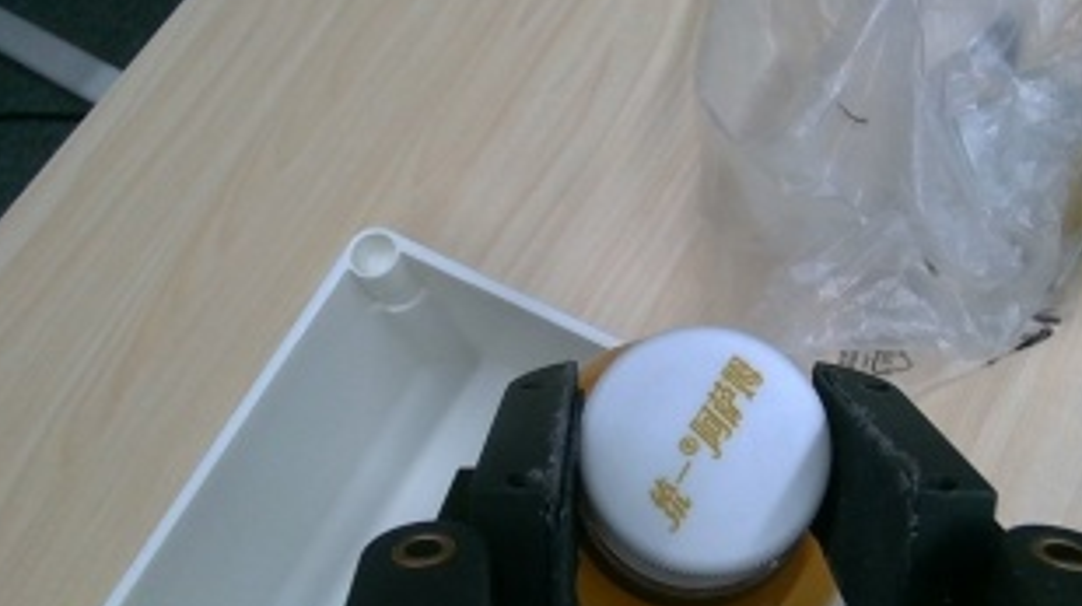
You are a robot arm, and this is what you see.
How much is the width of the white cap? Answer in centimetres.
Approximately 3.0 cm

